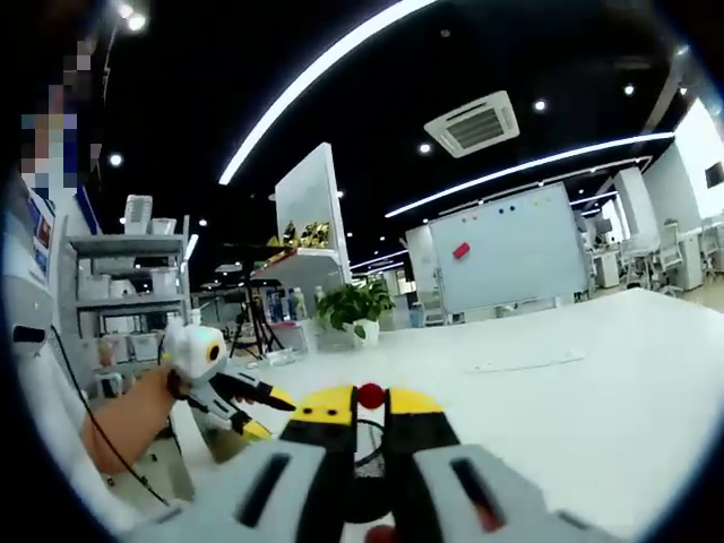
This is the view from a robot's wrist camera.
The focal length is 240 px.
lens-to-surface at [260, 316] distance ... 3.9 ft
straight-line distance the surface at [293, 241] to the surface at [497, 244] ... 3.7 ft
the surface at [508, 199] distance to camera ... 3.8 ft
